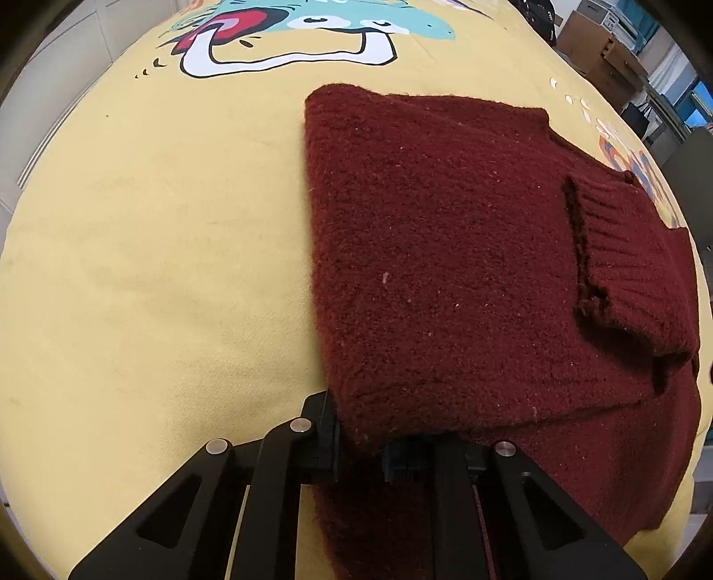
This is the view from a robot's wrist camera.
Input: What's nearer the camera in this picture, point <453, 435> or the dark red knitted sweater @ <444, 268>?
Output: point <453, 435>
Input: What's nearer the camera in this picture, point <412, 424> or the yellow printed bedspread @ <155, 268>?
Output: point <412, 424>
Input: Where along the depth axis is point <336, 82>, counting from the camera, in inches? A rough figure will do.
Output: approx. 7 inches
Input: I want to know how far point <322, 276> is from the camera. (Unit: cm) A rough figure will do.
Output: approx. 10 centimetres
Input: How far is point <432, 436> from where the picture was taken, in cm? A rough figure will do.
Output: approx. 8 centimetres
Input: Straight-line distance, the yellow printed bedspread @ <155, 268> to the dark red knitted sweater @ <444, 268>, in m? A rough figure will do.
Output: approx. 0.14 metres
